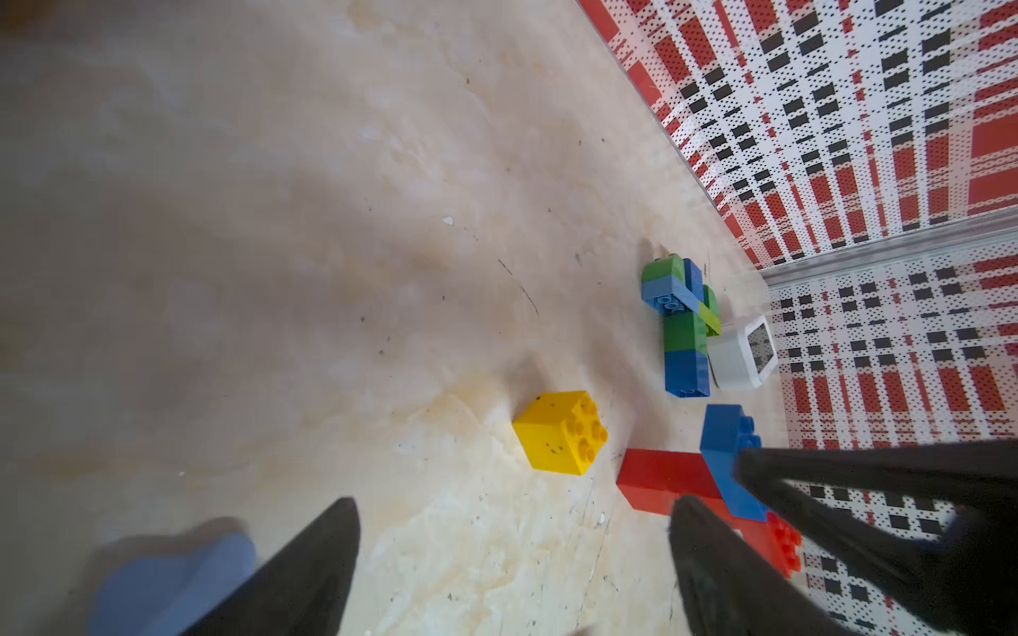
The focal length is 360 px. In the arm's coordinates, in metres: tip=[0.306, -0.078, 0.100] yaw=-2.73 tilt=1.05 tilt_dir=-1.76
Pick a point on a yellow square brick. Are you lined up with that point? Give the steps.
Yellow square brick: at (560, 431)
Where the gripper would land if lowered vertically: (372, 489)
Gap right in the image ~ 0.085 m
Gap up in the image ~ 0.023 m
Image right, in the arm's axes = (cos(yaw), sin(yaw)) = (cos(-2.73), sin(-2.73)) = (-0.916, -0.400)
Image up, in the arm's axes = (-sin(yaw), cos(yaw)) = (0.400, -0.916)
Move = gap right * image right + gap up * image up = 0.085 * (-0.916, -0.400) + 0.023 * (0.400, -0.916) = (-0.069, -0.055) m
New position = tip + move = (0.306, -0.078) + (-0.069, -0.055) = (0.237, -0.133) m
Distance to move = sqrt((-0.069)**2 + (-0.055)**2) = 0.088 m
Lined up (within 0.02 m)? 0.088 >= 0.02, so no
